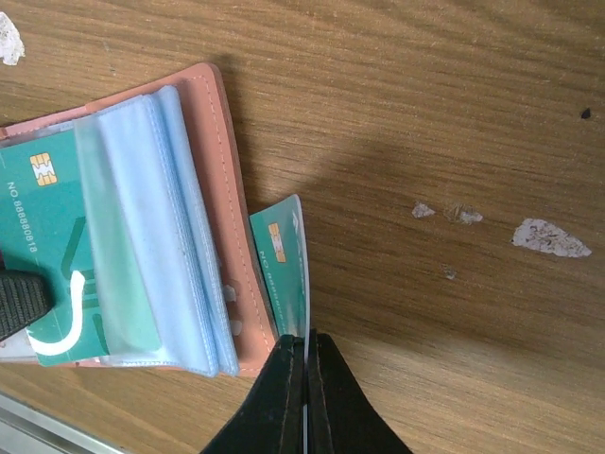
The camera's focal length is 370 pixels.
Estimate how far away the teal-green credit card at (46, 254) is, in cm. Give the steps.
True size ≈ 8.7 cm
Edges: (29, 142), (64, 362)
Size in the image = √((64 − 29)² + (362 − 142)²) = 223 px
Distance from the camera = focal length × true size ÷ size in the image = 370 × 8.7 ÷ 223 = 14.4 cm
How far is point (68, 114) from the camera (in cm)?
13.6
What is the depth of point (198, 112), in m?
0.113
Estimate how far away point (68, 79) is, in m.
0.134
